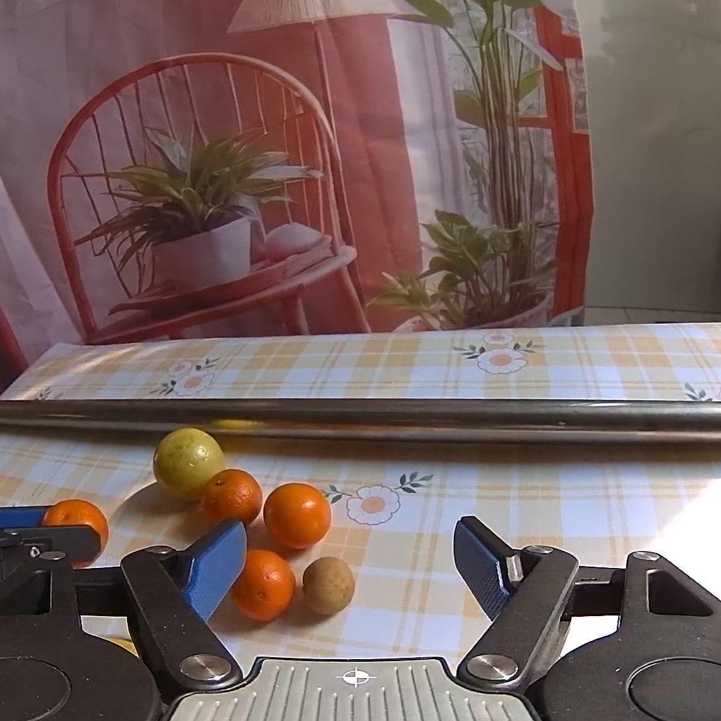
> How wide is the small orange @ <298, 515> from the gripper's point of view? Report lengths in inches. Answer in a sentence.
The breadth of the small orange @ <298, 515> is about 1.4in.
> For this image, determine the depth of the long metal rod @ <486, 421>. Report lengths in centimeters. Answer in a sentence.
Seen from the camera, the long metal rod @ <486, 421> lies at a depth of 28.5cm.
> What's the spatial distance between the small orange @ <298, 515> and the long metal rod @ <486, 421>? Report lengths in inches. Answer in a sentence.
The real-world distance between the small orange @ <298, 515> and the long metal rod @ <486, 421> is approximately 4.9in.
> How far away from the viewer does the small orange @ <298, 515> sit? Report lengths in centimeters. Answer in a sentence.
Measured from the camera, the small orange @ <298, 515> is 25.0cm away.
